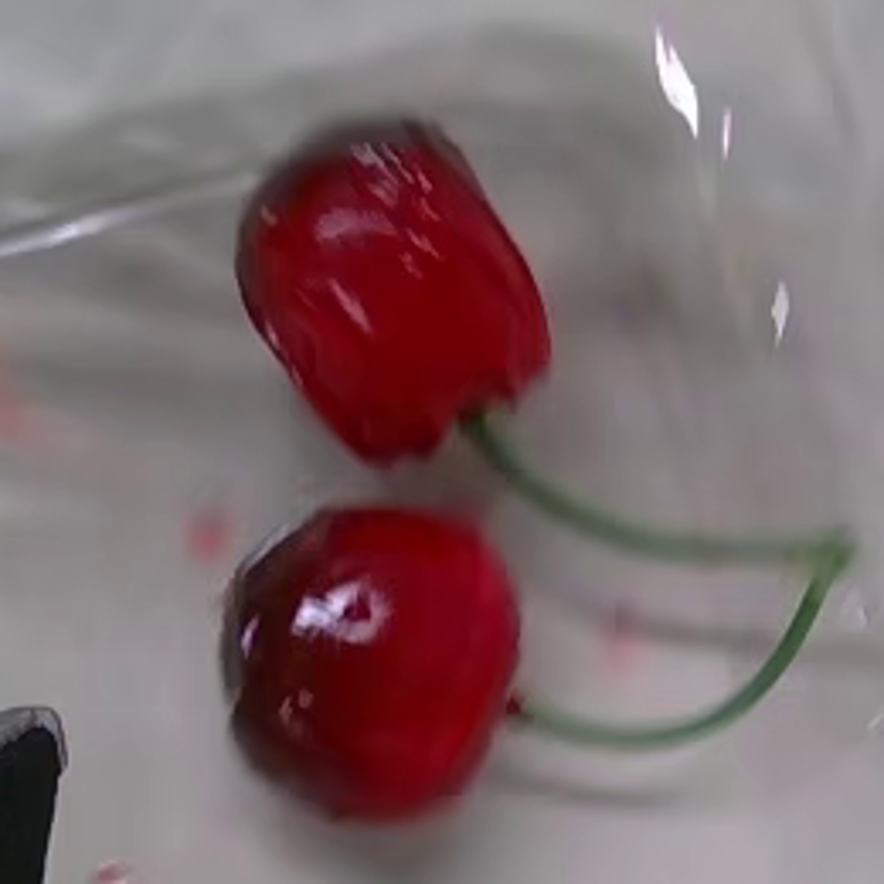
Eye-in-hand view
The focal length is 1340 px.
To drag the stem at pixel column 620, row 532 away from the centre of the photo, which way should it be pulled, right or left?
right
Sweeping across the image from its right edge, which of the red cherry at pixel column 385, row 283 or the stem at pixel column 620, row 532 would the gripper draw level with first?
the stem
